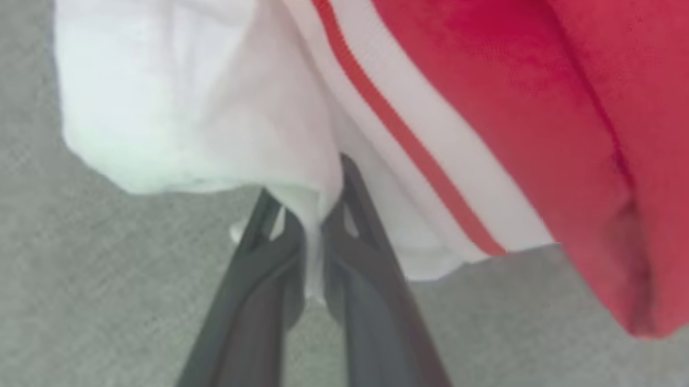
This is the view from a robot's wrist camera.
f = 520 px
Looking at the surface at (112, 326) and the surface at (621, 227), the one further back is the surface at (112, 326).
In the depth comparison of the surface at (601, 203) and the surface at (197, 263), the closer one is the surface at (601, 203).
The distance from the camera to the surface at (604, 89) is 0.12 meters.
Of the surface at (72, 288) and the surface at (466, 22), the more remote from the camera is the surface at (72, 288).
The estimated distance from the surface at (466, 22) to the surface at (601, 203) is 0.05 meters.
